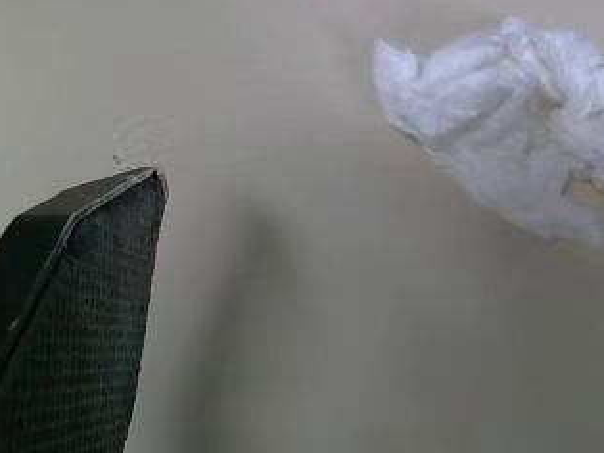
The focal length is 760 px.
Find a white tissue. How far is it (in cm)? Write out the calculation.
Pixel: (518, 108)
Endpoints: (485, 206), (579, 34)
Span in pixels = sqrt((579 - 485)^2 + (206 - 34)^2) = 196 px
Real span: about 3.4 cm
Distance from the camera = focal length * real span / span in pixels = 760 * 3.4 / 196 = 13.2 cm
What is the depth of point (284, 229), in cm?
13.0
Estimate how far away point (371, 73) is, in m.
0.155
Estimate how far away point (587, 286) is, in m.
0.125
